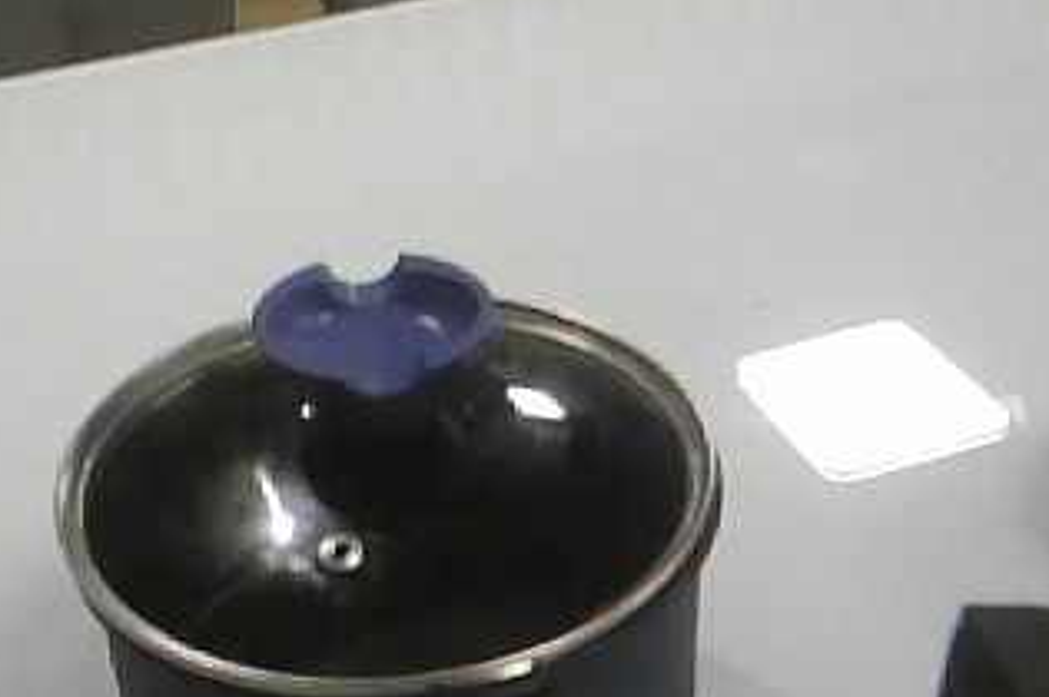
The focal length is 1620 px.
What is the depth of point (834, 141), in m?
0.753
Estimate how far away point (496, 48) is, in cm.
87.5
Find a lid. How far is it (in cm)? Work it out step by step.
Position in the image: (409, 479)
Endpoints: (62, 521), (704, 435)
Apparent size = √((704 − 62)² + (521 − 435)²) = 648 px
Physical size ≈ 16.8 cm
Depth = focal length × physical size / apparent size = 1620 × 16.8 / 648 = 42.0 cm
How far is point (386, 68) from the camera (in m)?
0.865
